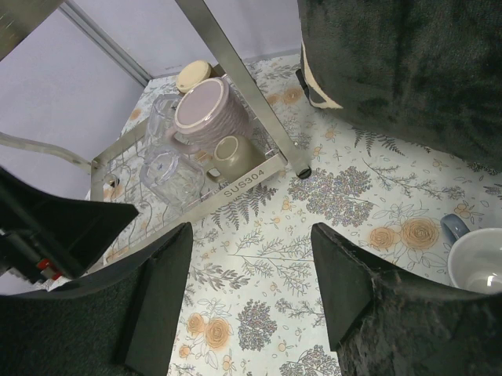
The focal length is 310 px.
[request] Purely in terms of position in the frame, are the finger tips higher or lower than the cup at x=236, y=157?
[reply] lower
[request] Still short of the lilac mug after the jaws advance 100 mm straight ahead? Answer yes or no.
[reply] yes
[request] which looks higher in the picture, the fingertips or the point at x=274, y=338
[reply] the fingertips
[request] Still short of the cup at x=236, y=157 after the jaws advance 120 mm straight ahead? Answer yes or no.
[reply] yes
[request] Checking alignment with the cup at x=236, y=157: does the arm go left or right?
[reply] left
